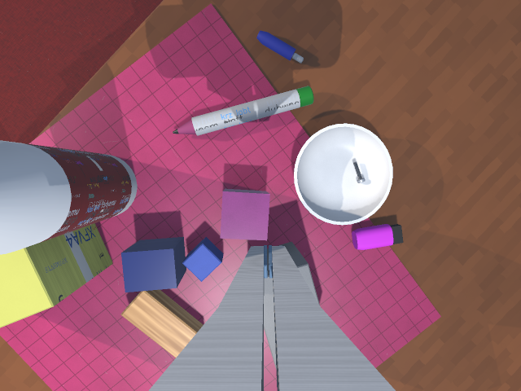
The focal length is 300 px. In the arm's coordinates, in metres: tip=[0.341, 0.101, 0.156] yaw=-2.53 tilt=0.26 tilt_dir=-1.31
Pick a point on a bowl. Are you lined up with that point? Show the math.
Bowl: pixel (338, 175)
Where the gripper would land: (256, 220)
Offset right in the picture ≈ 0.085 m
Offset up in the picture ≈ 0.037 m
Picture right, in the arm's axes = (cos(yaw), sin(yaw)) = (cos(-2.53), sin(-2.53)) = (-0.819, -0.574)
Picture up, in the arm's axes = (-sin(yaw), cos(yaw)) = (0.574, -0.819)
Move = offset right · picture right + offset up · picture up = 0.085 · (-0.819, -0.574) + 0.037 · (0.574, -0.819) = (-0.048, -0.079) m
Target = tip + move = (0.341, 0.101) + (-0.048, -0.079) = (0.293, 0.022) m
Length of the move = √((-0.048)² + (-0.079)²) = 0.092 m
Lined up (within 0.02 m)? 0.092 ≥ 0.02, so no
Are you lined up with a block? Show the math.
Block: pixel (203, 259)
Where the gripper would land: (256, 220)
Offset right in the picture ≈ -0.048 m
Offset up in the picture ≈ -0.036 m
Picture right, in the arm's axes = (cos(yaw), sin(yaw)) = (cos(-2.53), sin(-2.53)) = (-0.819, -0.574)
Picture up, in the arm's axes = (-sin(yaw), cos(yaw)) = (0.574, -0.819)
Move = offset right · picture right + offset up · picture up = -0.048 · (-0.819, -0.574) + (-0.036) · (0.574, -0.819) = (0.019, 0.057) m
Target = tip + move = (0.341, 0.101) + (0.019, 0.057) = (0.360, 0.158) m
Length of the move = √(0.019² + 0.057²) = 0.060 m
Lined up (within 0.02 m)? 0.060 ≥ 0.02, so no
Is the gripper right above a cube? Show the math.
Cube: pixel (245, 214)
Where the gripper would land: (256, 220)
Offset right in the picture ≈ -0.010 m
Offset up in the picture ≈ 0.005 m
Picture right, in the arm's axes = (cos(yaw), sin(yaw)) = (cos(-2.53), sin(-2.53)) = (-0.819, -0.574)
Picture up, in the arm's axes = (-sin(yaw), cos(yaw)) = (0.574, -0.819)
Move = offset right · picture right + offset up · picture up = -0.010 · (-0.819, -0.574) + 0.005 · (0.574, -0.819) = (0.011, 0.002) m
Target = tip + move = (0.341, 0.101) + (0.011, 0.002) = (0.352, 0.103) m
Length of the move = √(0.011² + 0.002²) = 0.011 m
Lined up (within 0.02 m)? 0.011 < 0.02, so yes
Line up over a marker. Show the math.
Marker: pixel (247, 112)
Where the gripper would land: (256, 220)
Offset right in the picture ≈ -0.005 m
Offset up in the picture ≈ 0.097 m
Picture right, in the arm's axes = (cos(yaw), sin(yaw)) = (cos(-2.53), sin(-2.53)) = (-0.819, -0.574)
Picture up, in the arm's axes = (-sin(yaw), cos(yaw)) = (0.574, -0.819)
Move = offset right · picture right + offset up · picture up = -0.005 · (-0.819, -0.574) + 0.097 · (0.574, -0.819) = (0.060, -0.077) m
Target = tip + move = (0.341, 0.101) + (0.060, -0.077) = (0.401, 0.024) m
Length of the move = √(0.060² + (-0.077)²) = 0.098 m
Lined up to begin with (within 0.02 m)? 0.098 ≥ 0.02, so no
